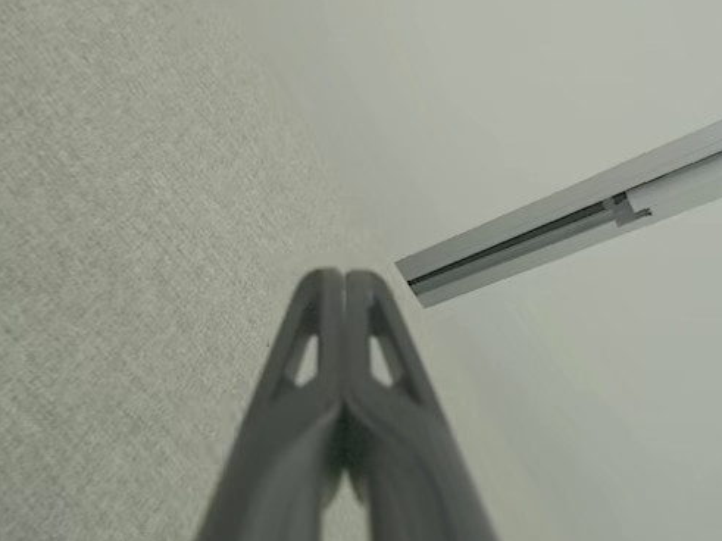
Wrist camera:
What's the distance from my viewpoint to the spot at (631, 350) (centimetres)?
80.2 cm
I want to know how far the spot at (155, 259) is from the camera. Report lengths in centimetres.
24.0 cm
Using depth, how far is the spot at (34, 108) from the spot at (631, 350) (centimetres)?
72.0 cm
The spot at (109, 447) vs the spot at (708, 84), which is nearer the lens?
the spot at (109, 447)
